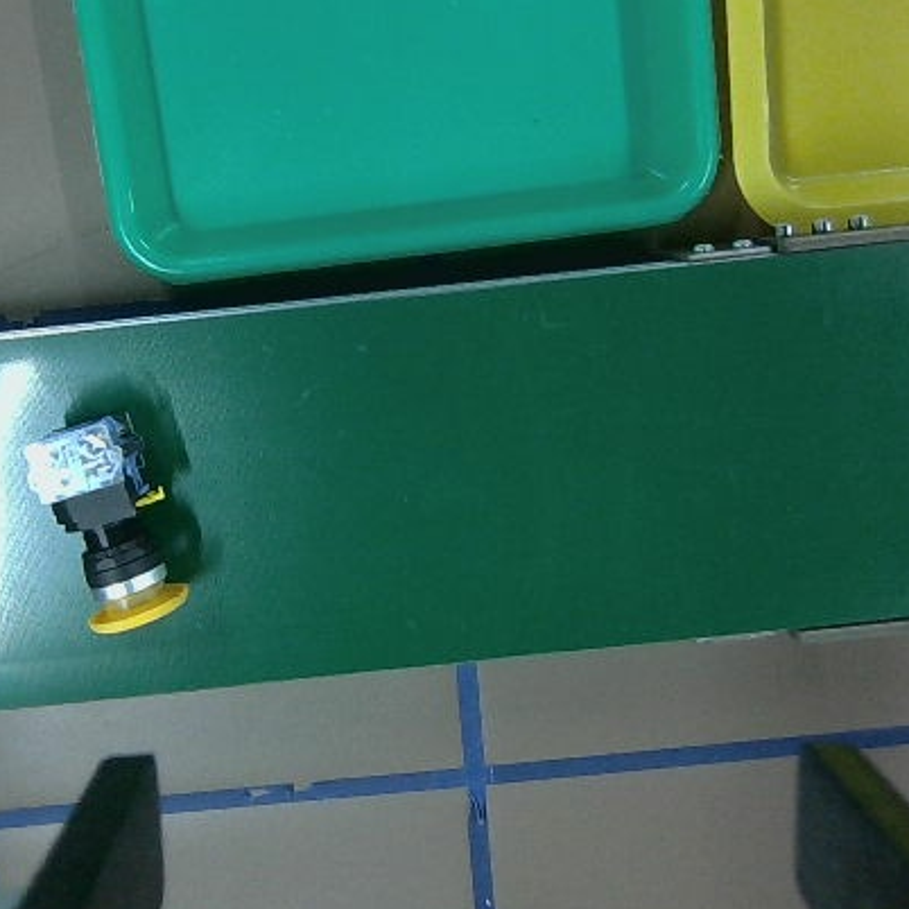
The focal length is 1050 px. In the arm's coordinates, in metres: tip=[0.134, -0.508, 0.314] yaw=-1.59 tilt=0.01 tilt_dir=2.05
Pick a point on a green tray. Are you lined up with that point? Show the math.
Green tray: pixel (360, 55)
Going straight down, the gripper lands at: (428, 468)
Offset right in the picture ~ -0.023 m
Offset up in the picture ~ 0.168 m
Picture right, in the arm's axes = (cos(yaw), sin(yaw)) = (cos(-1.59), sin(-1.59)) = (-0.019, -1.000)
Picture up, in the arm's axes = (-sin(yaw), cos(yaw)) = (1.000, -0.019)
Move = offset right * picture right + offset up * picture up = -0.023 * (-0.019, -1.000) + 0.168 * (1.000, -0.019) = (0.168, 0.020) m
New position = tip + move = (0.134, -0.508) + (0.168, 0.020) = (0.302, -0.488) m
Length of the move = sqrt(0.168**2 + 0.020**2) = 0.169 m
Lined up (within 0.02 m)? 0.169 >= 0.02, so no
